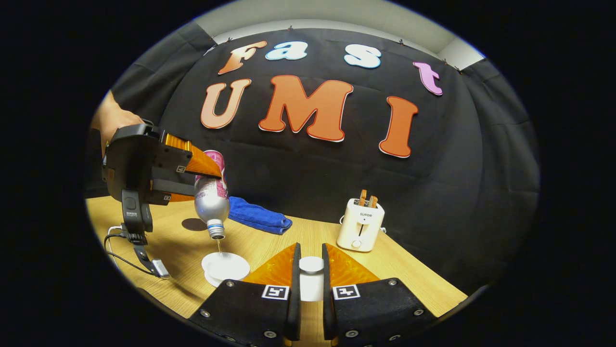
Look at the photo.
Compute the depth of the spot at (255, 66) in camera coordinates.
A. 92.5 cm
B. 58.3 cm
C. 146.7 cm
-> B. 58.3 cm
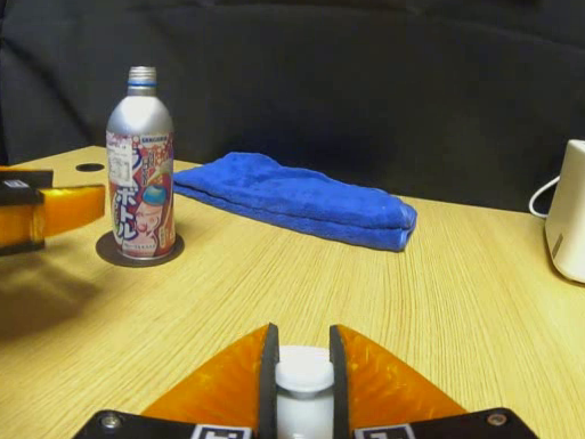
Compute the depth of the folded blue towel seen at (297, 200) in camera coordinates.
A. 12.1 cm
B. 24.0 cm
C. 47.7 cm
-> C. 47.7 cm
